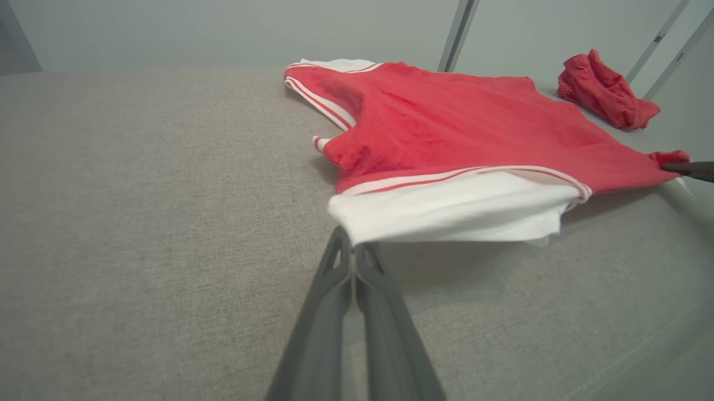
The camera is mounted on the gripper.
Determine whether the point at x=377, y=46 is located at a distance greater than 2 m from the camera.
no
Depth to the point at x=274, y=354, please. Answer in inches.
Somewhere near 5.1 in.
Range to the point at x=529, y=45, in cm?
I'd estimate 88.1 cm.
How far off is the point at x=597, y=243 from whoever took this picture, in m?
Roughly 0.218 m from the viewpoint.
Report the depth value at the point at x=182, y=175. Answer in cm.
Depth: 18.5 cm.
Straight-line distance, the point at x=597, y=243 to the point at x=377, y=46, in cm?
Roughly 70.6 cm in a straight line.
